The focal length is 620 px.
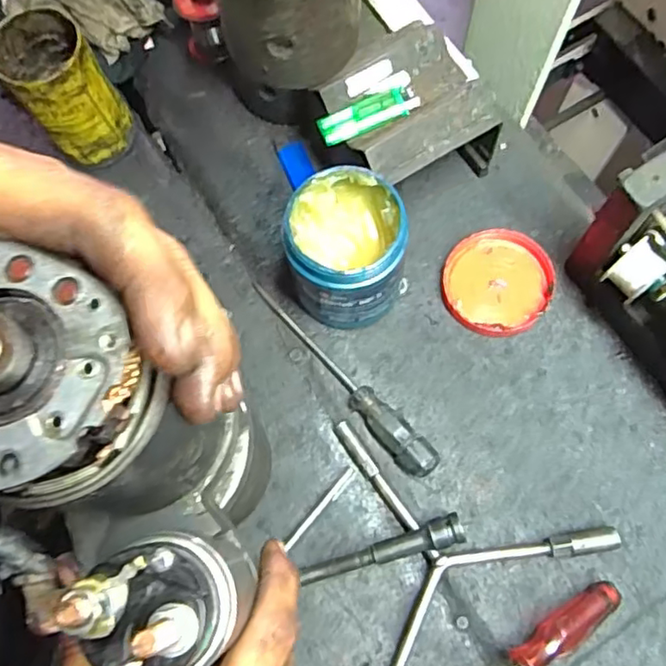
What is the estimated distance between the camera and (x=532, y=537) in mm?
461

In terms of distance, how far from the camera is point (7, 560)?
0.581 feet

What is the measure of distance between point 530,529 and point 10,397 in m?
0.41

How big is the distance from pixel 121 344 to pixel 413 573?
0.37 m

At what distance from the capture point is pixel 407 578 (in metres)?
0.46

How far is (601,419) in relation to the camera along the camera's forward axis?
19.36 inches

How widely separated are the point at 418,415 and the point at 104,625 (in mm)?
343

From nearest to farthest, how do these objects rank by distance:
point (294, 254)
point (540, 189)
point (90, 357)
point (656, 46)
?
point (90, 357), point (294, 254), point (540, 189), point (656, 46)

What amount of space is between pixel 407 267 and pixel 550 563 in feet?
0.87

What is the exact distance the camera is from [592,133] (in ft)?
3.71

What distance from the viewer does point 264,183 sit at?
573mm

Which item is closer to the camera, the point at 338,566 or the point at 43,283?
the point at 43,283

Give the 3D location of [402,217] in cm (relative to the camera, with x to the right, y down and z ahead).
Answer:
(5.1, -8.2, 44.8)

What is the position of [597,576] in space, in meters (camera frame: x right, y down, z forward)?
(0.199, 0.184, 0.450)

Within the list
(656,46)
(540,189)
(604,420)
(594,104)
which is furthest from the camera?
(594,104)

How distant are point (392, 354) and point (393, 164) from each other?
0.15 m

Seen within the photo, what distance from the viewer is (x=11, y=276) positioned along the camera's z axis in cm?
17.3

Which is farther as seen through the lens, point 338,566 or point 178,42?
point 178,42

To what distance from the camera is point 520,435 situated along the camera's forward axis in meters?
0.49

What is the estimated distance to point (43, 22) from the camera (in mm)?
512

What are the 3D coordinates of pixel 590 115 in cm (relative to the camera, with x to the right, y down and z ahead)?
(45.9, -38.3, 111.4)

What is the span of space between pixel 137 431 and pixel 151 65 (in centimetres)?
55.3

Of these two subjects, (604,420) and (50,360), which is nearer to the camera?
(50,360)
